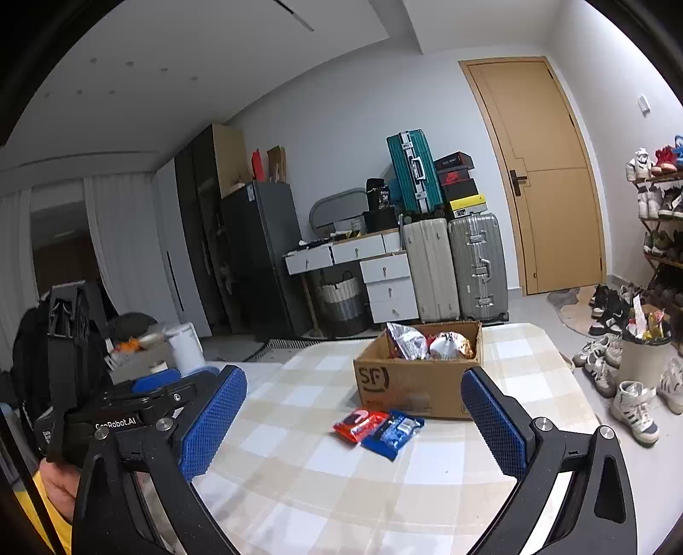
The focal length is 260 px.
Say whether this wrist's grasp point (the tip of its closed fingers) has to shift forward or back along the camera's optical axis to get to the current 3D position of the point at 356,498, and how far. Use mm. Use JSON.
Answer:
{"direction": "forward", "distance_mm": 144}

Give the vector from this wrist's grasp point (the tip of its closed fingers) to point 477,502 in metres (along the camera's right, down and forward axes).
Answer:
(0.149, 0.214, 0.086)

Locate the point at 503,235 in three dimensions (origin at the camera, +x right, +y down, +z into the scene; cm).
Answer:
(138.9, -55.8, 210.0)

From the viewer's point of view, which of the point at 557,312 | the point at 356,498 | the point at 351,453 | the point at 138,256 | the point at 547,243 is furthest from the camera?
the point at 138,256

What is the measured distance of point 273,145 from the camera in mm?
2624

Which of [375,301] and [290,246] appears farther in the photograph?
[290,246]

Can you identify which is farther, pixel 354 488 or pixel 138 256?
pixel 138 256

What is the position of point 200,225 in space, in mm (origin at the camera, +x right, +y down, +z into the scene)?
(-1837, -846, 2703)

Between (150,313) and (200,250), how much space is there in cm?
129.8

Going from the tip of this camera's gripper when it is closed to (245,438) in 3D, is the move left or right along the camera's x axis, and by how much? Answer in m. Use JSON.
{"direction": "left", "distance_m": 0.218}

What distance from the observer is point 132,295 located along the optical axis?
8.802ft

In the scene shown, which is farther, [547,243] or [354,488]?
[547,243]

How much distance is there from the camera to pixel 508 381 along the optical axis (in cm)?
43.1

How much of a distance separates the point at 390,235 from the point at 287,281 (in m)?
1.095

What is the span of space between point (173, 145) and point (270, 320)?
9.015 feet

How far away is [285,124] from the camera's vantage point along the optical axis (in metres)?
2.505

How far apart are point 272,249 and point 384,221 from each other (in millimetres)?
1073

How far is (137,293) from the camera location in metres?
2.756

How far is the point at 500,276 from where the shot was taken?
1.715 metres

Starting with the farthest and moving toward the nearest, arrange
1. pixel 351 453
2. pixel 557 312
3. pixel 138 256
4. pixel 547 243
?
pixel 138 256, pixel 547 243, pixel 557 312, pixel 351 453

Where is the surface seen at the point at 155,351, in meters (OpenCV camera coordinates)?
(-1.056, 0.303, 1.087)

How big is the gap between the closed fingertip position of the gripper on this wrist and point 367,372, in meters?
0.333

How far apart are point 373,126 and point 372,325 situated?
1.966 metres

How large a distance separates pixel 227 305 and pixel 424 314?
7.338ft

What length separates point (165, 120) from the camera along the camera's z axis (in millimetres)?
1862

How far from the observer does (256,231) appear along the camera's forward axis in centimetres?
233.4

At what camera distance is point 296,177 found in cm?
263.6
